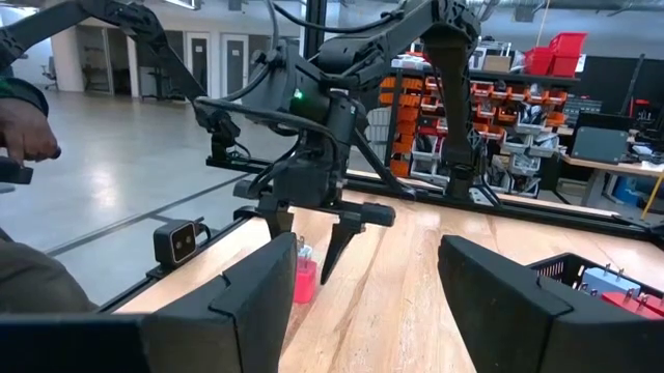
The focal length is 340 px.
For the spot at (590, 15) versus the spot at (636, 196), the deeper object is the spot at (590, 15).
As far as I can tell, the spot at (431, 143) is 247 cm from the camera.
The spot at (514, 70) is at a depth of 208 cm.
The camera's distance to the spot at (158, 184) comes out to 307 cm.
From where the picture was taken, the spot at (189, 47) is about 480 cm away.
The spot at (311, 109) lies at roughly 33 cm from the camera.
